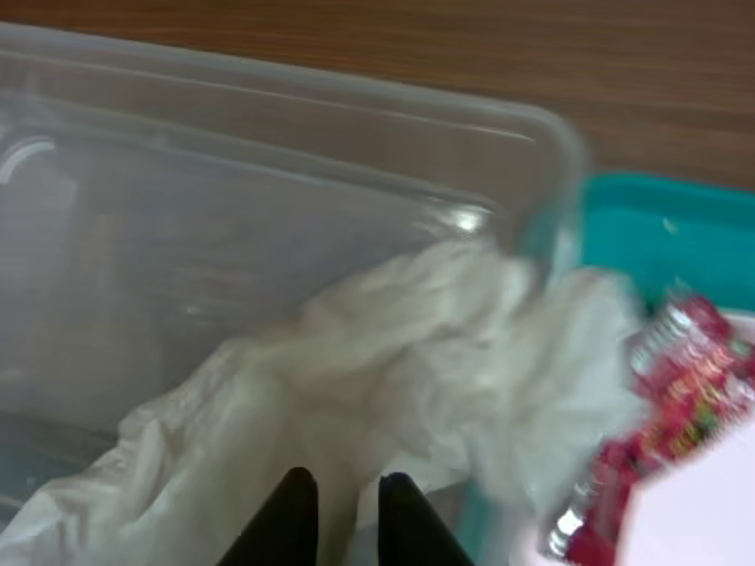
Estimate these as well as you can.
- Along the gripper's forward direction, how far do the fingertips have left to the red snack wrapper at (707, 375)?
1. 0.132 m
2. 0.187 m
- 1
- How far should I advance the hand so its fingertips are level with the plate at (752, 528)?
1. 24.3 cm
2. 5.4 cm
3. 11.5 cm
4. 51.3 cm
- 3
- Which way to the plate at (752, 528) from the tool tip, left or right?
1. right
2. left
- 1
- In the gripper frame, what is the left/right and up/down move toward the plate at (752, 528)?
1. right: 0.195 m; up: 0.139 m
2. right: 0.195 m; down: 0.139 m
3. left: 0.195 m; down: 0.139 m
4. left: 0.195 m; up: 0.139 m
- 2
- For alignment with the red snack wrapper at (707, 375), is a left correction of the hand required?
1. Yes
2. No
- 2
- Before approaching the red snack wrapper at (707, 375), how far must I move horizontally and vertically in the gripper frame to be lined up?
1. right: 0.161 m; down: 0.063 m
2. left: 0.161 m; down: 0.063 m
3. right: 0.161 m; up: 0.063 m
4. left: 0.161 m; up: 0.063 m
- 1
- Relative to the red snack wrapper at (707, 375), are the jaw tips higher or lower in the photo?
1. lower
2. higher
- 1
